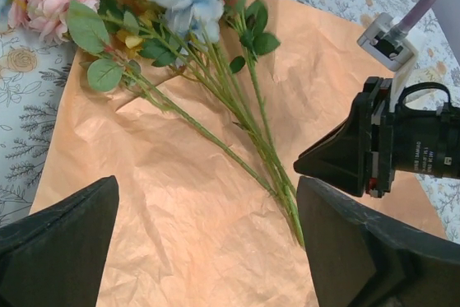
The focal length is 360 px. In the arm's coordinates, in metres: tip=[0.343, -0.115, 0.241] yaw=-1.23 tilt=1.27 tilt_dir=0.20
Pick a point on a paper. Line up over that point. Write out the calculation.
Paper: pixel (207, 275)
Where the gripper would land: (108, 236)
Error right in the picture ≈ 0.105 m
Error up in the picture ≈ -0.034 m
Picture right, in the arm's axes = (cos(yaw), sin(yaw)) = (cos(-1.23), sin(-1.23)) = (0.334, -0.942)
Picture up, in the arm's axes = (-sin(yaw), cos(yaw)) = (0.942, 0.334)
Move = error right * picture right + error up * picture up = 0.105 * (0.334, -0.942) + (-0.034) * (0.942, 0.334) = (0.003, -0.110) m
New position = tip + move = (0.343, -0.115) + (0.003, -0.110) = (0.346, -0.225) m
Length of the move = sqrt(0.003^2 + (-0.110)^2) = 0.110 m
Already lined up (within 0.02 m)? 0.110 >= 0.02, so no
